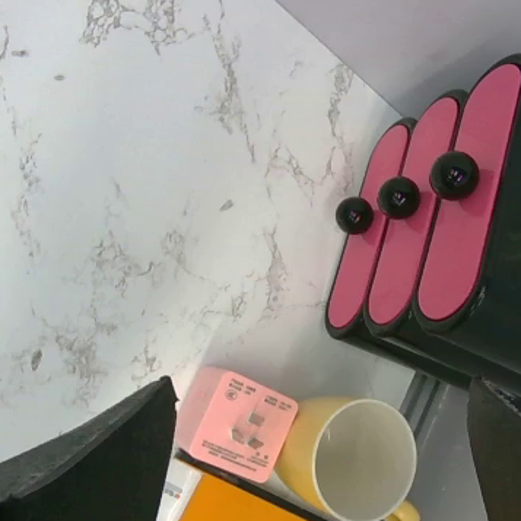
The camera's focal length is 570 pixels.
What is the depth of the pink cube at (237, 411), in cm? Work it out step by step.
Real size ≈ 6.0 cm
Edge pixels: (215, 466), (251, 379)
Apparent size = √((251 − 215)² + (466 − 379)²) = 94 px
Distance = focal length × real size / apparent size = 570 × 6.0 / 94 = 36.4 cm
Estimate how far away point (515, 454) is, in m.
0.112
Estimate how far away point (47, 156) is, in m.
0.383
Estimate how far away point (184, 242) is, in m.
0.425
